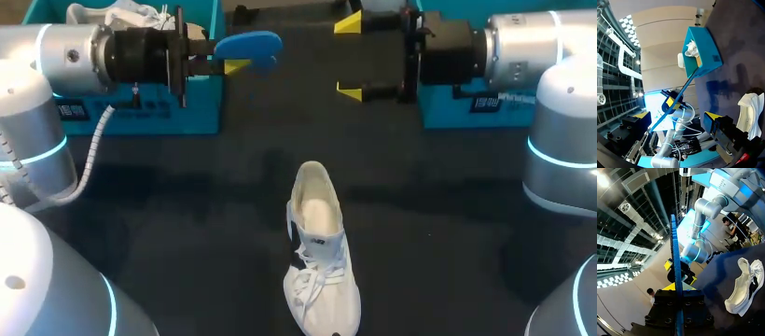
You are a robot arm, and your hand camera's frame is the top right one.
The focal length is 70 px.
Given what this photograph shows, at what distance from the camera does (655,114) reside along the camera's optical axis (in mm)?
1692

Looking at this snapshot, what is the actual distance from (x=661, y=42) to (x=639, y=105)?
562.0 cm

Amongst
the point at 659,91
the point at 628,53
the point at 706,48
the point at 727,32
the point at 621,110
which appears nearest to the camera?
the point at 727,32

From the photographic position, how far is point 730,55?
0.956 ft

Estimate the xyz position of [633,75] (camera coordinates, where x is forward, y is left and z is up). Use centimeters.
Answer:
(458.0, 345.8, 62.9)

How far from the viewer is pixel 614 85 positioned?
119.44 inches

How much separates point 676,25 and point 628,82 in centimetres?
519.1

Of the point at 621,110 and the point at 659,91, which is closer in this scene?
the point at 659,91

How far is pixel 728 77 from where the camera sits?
1.141ft

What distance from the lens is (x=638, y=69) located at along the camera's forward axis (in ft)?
16.513

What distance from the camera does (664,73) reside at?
2002 millimetres

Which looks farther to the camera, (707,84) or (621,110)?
(621,110)

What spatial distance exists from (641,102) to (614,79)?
3155mm

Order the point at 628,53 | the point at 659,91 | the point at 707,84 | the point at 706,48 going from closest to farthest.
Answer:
the point at 706,48, the point at 707,84, the point at 659,91, the point at 628,53

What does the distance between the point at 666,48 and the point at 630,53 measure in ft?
12.947

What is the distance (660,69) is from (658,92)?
2.098 ft

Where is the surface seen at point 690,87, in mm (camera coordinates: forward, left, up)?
(2100, -286, -104)

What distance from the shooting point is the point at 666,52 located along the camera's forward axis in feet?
6.685

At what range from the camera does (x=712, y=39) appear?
392 millimetres

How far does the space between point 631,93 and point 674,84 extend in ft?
14.977

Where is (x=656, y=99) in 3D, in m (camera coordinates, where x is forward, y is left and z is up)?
(1.781, 0.638, -0.397)

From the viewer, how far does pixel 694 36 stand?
0.368m

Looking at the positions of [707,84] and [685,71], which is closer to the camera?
[707,84]
